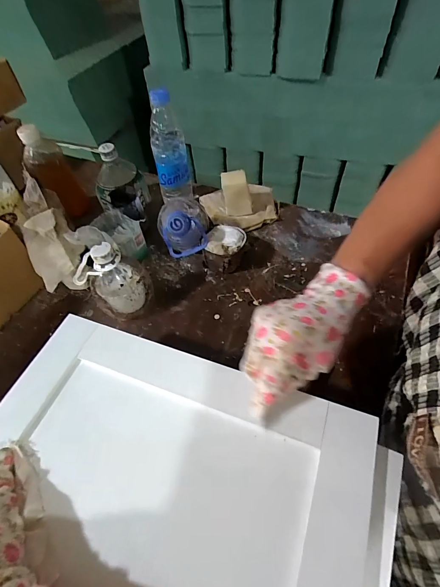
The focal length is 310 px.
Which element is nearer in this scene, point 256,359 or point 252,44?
point 256,359

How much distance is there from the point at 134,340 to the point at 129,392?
0.189 feet

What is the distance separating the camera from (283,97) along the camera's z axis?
2.953 ft

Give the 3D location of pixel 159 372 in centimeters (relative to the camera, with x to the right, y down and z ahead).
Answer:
(-6.3, 8.2, 32.2)

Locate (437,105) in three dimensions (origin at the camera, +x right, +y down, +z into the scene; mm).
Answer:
(583, -505, 831)

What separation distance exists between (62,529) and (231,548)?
139 mm

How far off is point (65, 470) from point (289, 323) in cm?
24.3

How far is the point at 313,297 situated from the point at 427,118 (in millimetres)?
902

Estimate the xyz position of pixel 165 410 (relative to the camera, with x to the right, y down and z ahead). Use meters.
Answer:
(-0.054, 0.114, 0.303)

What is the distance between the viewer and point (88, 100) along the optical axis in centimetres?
112.6

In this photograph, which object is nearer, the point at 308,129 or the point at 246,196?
the point at 246,196

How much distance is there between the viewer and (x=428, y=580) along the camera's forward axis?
27.1cm

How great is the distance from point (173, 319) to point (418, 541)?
14.64 inches

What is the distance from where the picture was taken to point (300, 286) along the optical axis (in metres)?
0.498

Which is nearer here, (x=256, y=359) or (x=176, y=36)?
(x=256, y=359)

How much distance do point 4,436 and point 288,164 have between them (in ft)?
3.553

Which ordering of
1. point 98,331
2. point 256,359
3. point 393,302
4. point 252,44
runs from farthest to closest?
point 252,44, point 393,302, point 98,331, point 256,359

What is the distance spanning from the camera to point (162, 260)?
0.556 m

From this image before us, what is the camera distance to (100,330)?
358 mm

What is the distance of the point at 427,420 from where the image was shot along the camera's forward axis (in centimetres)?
21.1

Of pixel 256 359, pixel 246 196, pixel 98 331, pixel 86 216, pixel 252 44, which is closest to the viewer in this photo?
pixel 256 359

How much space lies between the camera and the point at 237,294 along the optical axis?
19.86 inches

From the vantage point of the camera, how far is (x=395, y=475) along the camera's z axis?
0.885 feet
